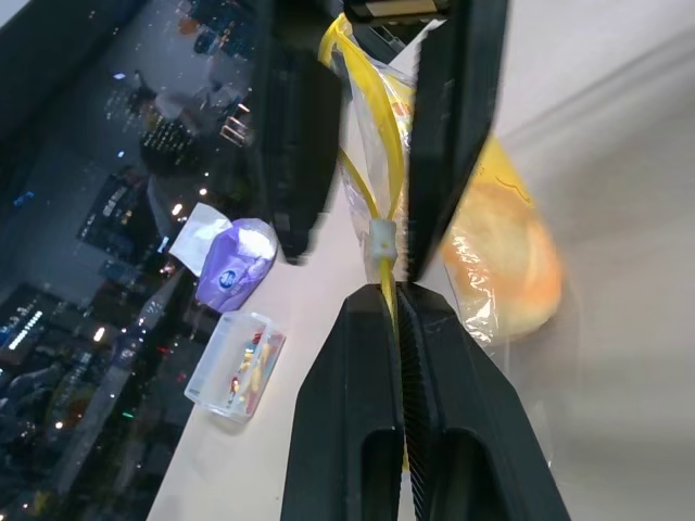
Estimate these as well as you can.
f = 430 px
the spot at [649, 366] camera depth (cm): 15.0
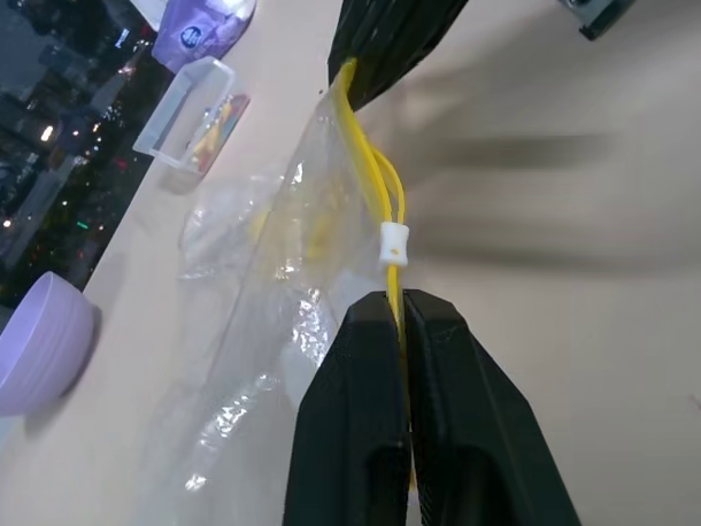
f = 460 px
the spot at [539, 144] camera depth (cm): 15.7
